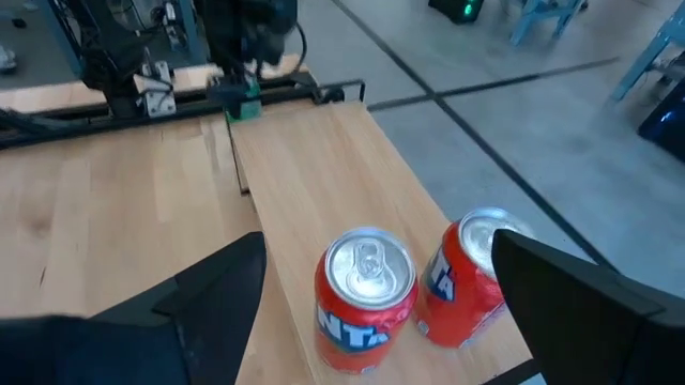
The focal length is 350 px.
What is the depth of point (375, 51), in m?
2.581
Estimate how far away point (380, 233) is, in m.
0.225
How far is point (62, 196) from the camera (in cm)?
54.5
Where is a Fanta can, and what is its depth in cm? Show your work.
Position in the image: (364, 289)
Edge pixels: (316, 300), (415, 300)
Size in pixels = 415 − 316 = 99 px
Actual size ≈ 6.0 cm
Distance = focal length × actual size / size in pixels = 350 × 6.0 / 99 = 21.2 cm
